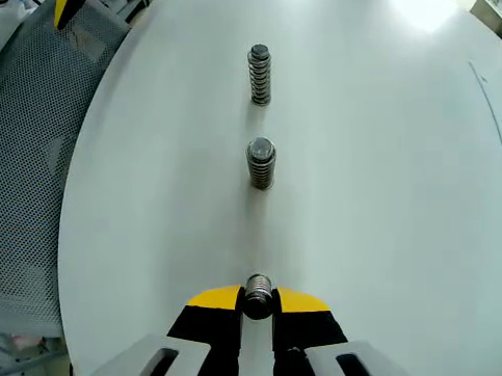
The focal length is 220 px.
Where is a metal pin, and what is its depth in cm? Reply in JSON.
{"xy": [260, 152], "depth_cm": 10.7}
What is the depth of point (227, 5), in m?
0.224
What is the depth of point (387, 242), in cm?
14.7
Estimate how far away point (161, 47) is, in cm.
20.8
